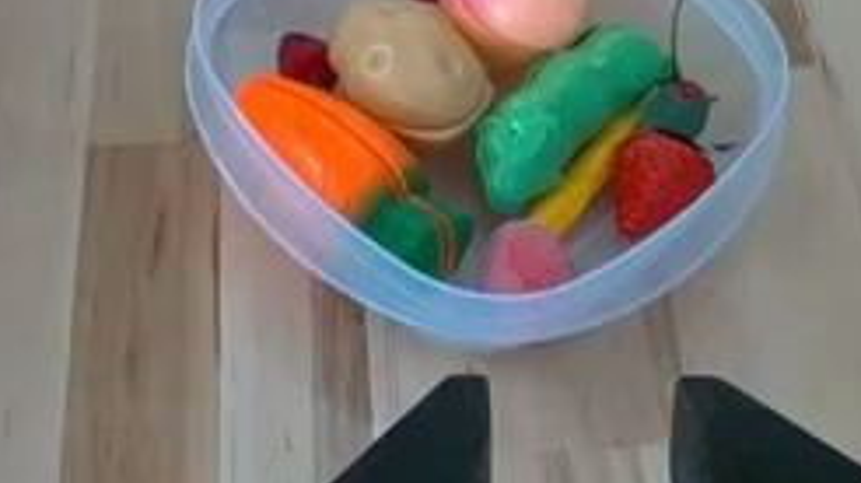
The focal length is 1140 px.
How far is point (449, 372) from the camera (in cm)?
35.0
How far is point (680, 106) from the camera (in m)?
0.37
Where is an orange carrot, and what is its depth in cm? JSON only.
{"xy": [316, 148], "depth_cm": 33.8}
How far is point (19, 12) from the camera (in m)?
0.40
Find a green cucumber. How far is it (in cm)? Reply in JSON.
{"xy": [554, 124], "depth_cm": 35.0}
